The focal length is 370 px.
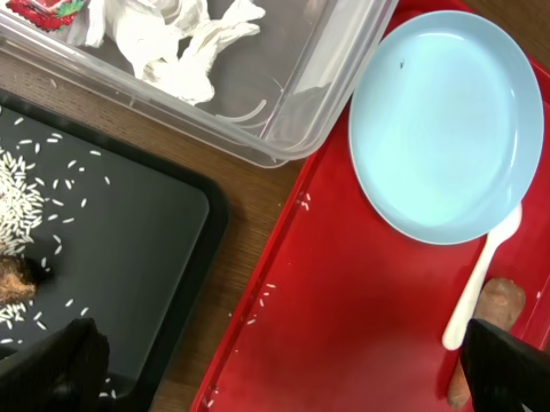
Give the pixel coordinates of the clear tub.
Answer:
[307,79]

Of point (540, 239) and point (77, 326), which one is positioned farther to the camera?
point (540, 239)

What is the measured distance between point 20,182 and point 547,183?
0.441 m

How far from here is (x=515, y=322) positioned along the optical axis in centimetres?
32.0

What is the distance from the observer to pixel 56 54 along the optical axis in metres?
0.230

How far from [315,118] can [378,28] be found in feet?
0.194

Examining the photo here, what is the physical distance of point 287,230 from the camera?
11.39 inches

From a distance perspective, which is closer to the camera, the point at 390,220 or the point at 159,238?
the point at 159,238

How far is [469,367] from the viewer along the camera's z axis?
91 millimetres

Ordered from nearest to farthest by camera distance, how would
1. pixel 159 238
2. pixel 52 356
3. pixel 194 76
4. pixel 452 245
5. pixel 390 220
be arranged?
pixel 52 356, pixel 194 76, pixel 159 238, pixel 390 220, pixel 452 245

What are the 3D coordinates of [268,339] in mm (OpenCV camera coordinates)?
(-5, 106, 294)

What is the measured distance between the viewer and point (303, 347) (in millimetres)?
303

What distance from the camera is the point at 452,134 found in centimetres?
31.5

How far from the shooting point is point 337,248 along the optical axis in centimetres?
30.2

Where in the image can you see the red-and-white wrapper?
(48, 9)

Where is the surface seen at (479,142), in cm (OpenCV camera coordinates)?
(18.1, -5.6, 32.2)

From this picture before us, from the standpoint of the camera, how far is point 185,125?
0.262m

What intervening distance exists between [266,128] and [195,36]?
77mm

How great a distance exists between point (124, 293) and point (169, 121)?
0.125m
